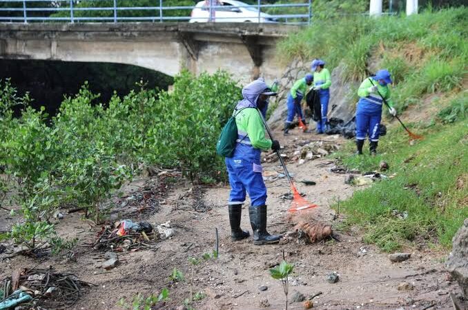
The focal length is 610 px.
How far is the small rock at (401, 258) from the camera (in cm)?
597.3
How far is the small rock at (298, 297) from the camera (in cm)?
523.4
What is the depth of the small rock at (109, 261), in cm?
661.3
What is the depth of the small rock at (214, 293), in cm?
564.5
